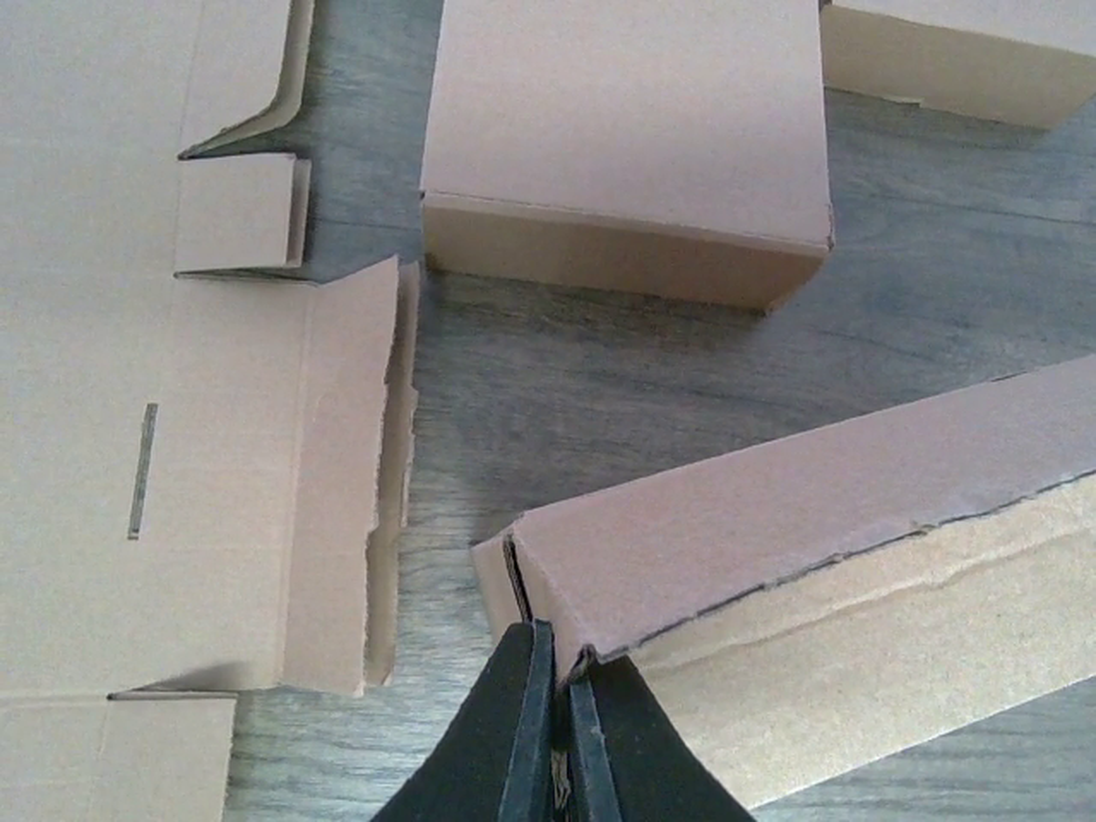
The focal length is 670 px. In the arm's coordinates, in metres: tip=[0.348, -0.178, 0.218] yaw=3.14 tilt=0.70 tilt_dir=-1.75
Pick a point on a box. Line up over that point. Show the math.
Box: at (1011, 60)
Spot straight below the gripper: (491, 614)
Gap right in the picture ≈ 0.284 m
Gap up in the picture ≈ 0.290 m
Picture right, in the arm's axes = (cos(yaw), sin(yaw)) = (cos(3.14), sin(3.14)) = (-1.000, 0.002)
Picture up, in the arm's axes = (-sin(yaw), cos(yaw)) = (-0.002, -1.000)
Move = gap right * picture right + gap up * picture up = 0.284 * (-1.000, 0.002) + 0.290 * (-0.002, -1.000) = (-0.285, -0.289) m
Target = tip + move = (0.348, -0.178) + (-0.285, -0.289) = (0.063, -0.467) m
Length of the move = sqrt((-0.285)^2 + (-0.289)^2) = 0.406 m
Lined up already (within 0.02 m)? 0.406 >= 0.02, so no
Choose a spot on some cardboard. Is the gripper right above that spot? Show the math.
Cardboard: at (595, 161)
Spot straight below the gripper: (491, 614)
Gap right in the picture ≈ 0.040 m
Gap up in the picture ≈ 0.189 m
Picture right, in the arm's axes = (cos(yaw), sin(yaw)) = (cos(3.14), sin(3.14)) = (-1.000, 0.002)
Picture up, in the arm's axes = (-sin(yaw), cos(yaw)) = (-0.002, -1.000)
Move = gap right * picture right + gap up * picture up = 0.040 * (-1.000, 0.002) + 0.189 * (-0.002, -1.000) = (-0.040, -0.189) m
Target = tip + move = (0.348, -0.178) + (-0.040, -0.189) = (0.308, -0.367) m
Length of the move = sqrt((-0.040)^2 + (-0.189)^2) = 0.193 m
Lined up (within 0.02 m)? 0.193 >= 0.02, so no
